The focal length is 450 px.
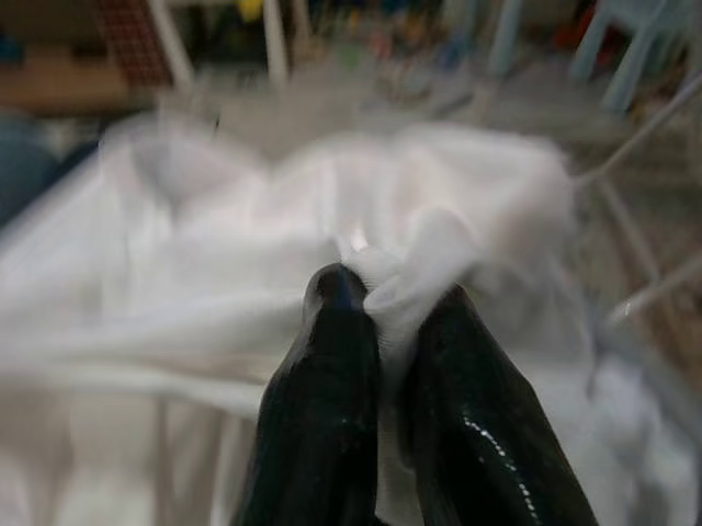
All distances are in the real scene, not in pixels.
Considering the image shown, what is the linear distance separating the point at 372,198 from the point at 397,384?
6.2 centimetres

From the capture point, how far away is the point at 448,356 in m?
0.063

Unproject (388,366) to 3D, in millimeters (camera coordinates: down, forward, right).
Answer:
(16, 70, 5)

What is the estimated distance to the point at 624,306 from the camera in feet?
2.703

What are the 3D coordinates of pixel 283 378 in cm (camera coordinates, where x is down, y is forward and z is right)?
(1.6, 6.2, -1.0)

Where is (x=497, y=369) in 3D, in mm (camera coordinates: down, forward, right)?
(15, 62, 20)

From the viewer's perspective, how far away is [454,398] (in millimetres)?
60

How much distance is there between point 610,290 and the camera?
0.931m

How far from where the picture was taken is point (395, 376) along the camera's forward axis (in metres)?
0.071

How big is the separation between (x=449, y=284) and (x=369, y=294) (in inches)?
0.54

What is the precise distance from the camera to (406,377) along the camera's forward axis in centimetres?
7.0

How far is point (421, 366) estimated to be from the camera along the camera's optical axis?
66 millimetres

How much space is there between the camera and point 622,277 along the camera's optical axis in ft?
3.109

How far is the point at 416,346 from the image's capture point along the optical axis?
0.069 meters
